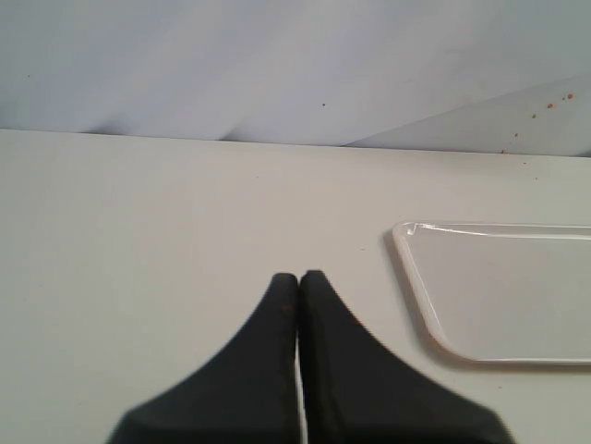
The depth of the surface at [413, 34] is 62 centimetres.
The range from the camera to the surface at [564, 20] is 61 centimetres.
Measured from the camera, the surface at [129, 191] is 55 centimetres away.
